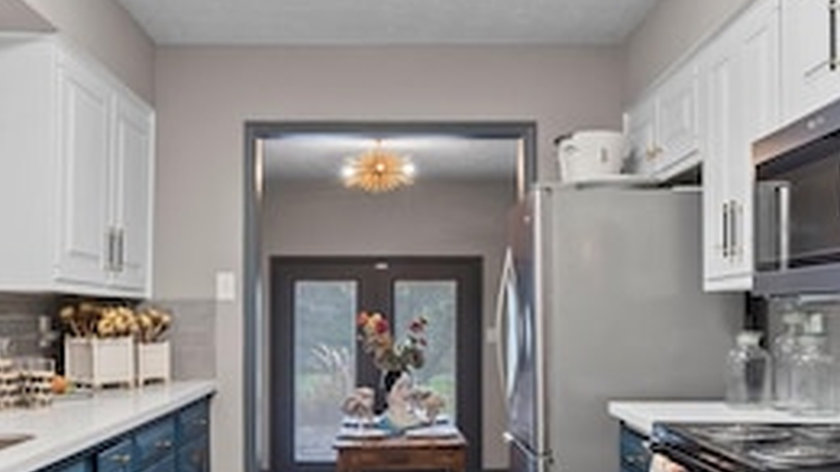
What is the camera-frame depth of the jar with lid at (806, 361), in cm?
306.9
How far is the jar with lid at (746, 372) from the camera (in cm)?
324.0
